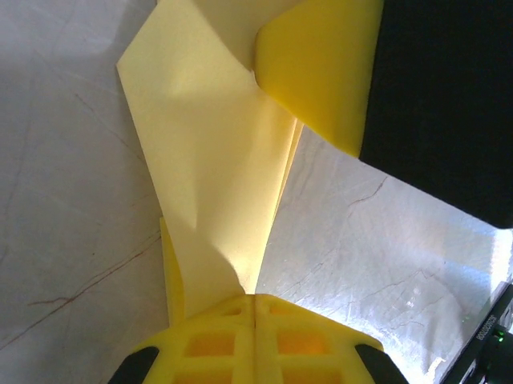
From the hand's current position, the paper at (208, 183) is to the left.
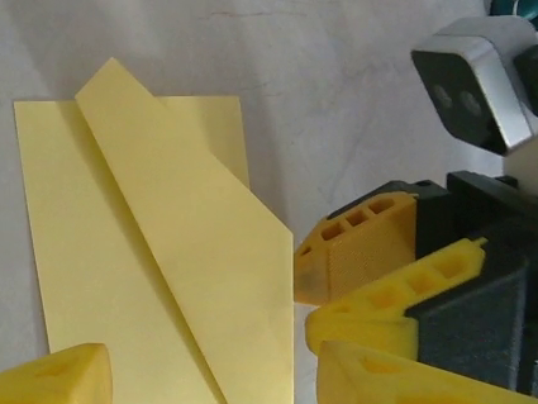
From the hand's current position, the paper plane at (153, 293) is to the left.
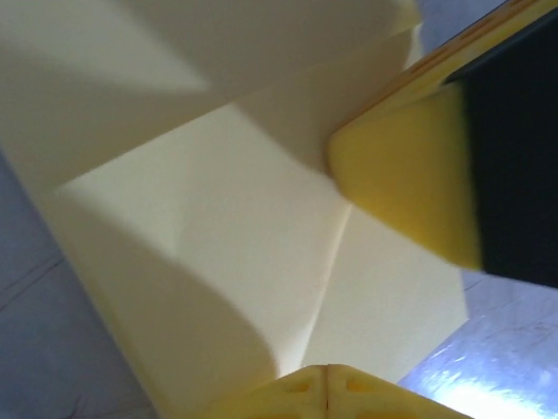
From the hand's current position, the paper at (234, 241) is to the left.
